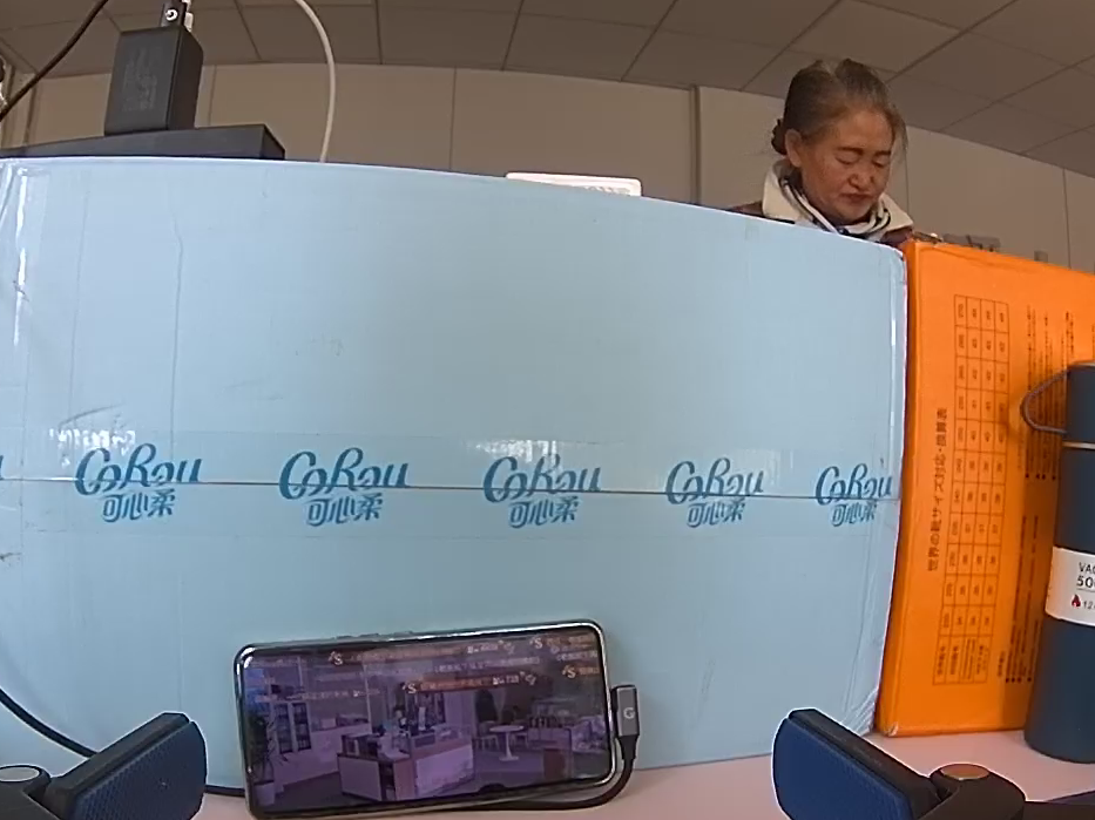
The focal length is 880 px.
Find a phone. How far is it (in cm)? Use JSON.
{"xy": [473, 717], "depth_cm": 36.8}
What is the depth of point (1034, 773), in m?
0.39
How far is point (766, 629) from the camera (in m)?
0.42
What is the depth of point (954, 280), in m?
0.44
